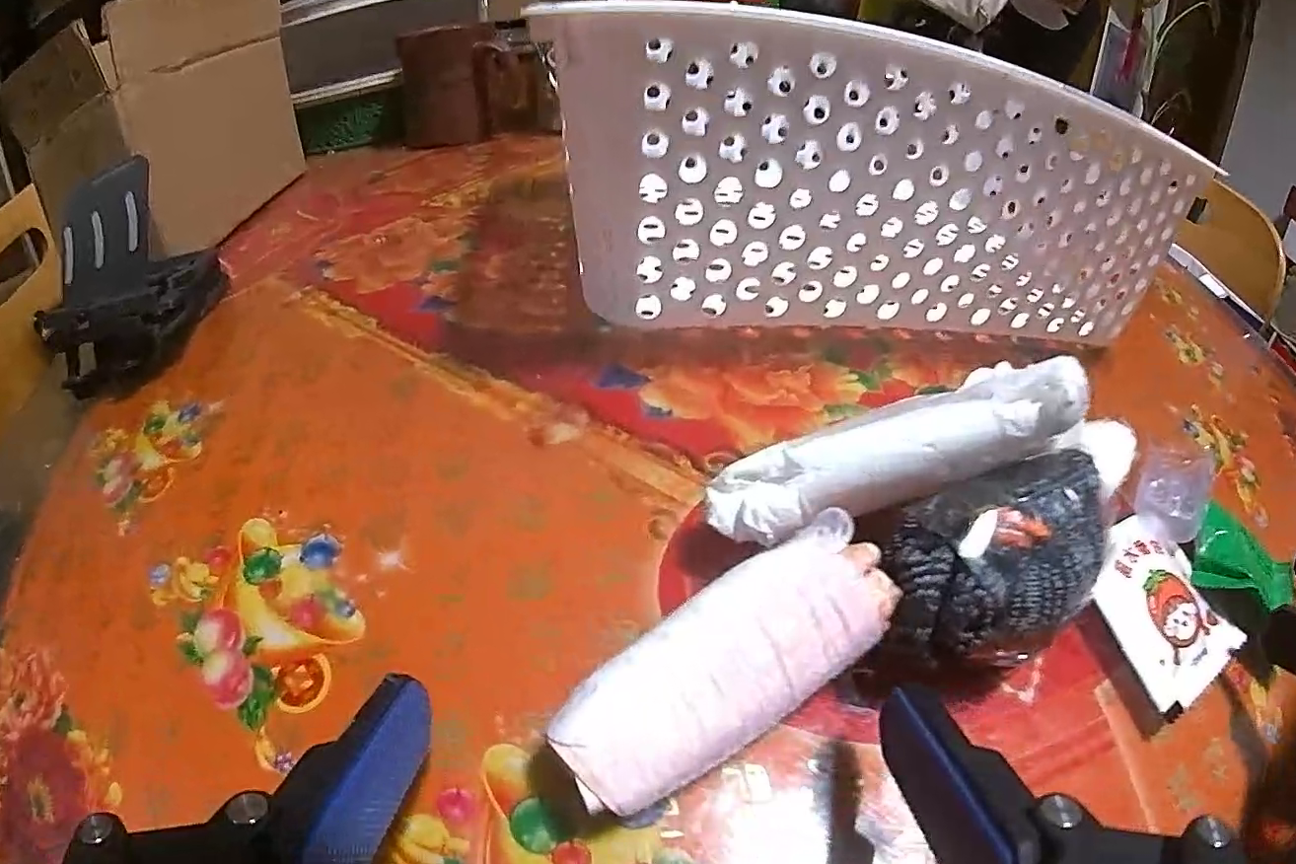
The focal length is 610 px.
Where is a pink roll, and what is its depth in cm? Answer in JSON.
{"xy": [799, 610], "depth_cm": 11.2}
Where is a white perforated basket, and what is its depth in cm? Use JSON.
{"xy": [777, 170], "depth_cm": 16.2}
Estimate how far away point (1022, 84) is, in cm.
12.9
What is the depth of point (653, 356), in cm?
22.2
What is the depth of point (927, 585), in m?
0.116
